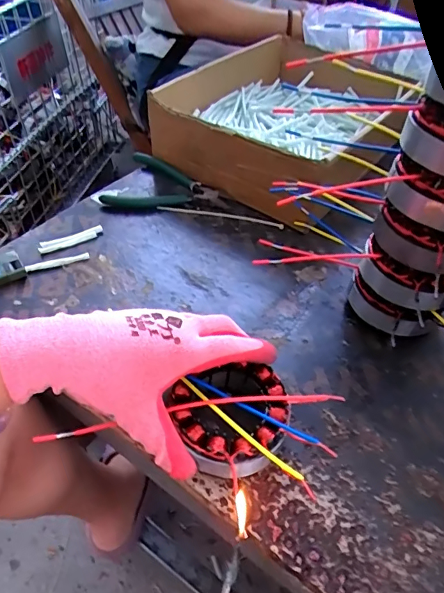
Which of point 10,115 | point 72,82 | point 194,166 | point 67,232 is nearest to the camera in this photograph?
point 67,232

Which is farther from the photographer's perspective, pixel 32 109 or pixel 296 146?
pixel 32 109

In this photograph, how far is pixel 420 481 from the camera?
1.052 feet

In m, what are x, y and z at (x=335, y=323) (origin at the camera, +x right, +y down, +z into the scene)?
(0.108, 0.025, 0.421)

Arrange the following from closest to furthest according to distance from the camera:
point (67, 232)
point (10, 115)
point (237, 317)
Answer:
point (237, 317), point (67, 232), point (10, 115)

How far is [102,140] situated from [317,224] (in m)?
1.036

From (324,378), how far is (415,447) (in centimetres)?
8.5

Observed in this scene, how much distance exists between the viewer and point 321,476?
1.043ft

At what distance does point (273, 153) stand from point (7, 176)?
0.722 m

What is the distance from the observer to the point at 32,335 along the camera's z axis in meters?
0.252

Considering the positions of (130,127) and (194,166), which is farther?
(130,127)

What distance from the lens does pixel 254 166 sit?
1.570 ft

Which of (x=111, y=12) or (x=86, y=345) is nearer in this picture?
(x=86, y=345)

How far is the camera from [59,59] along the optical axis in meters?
1.024

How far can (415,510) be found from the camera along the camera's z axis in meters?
0.306

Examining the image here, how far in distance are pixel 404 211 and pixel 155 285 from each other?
9.02 inches

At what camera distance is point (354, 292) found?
0.417m

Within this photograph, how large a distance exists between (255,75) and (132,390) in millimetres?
574

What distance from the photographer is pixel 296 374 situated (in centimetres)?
37.6

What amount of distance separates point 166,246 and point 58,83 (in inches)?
33.46

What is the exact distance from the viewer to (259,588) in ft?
2.419

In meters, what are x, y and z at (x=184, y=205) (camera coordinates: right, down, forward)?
(-0.043, -0.105, 0.514)

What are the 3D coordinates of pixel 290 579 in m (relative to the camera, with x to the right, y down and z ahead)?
(0.047, 0.196, 0.307)
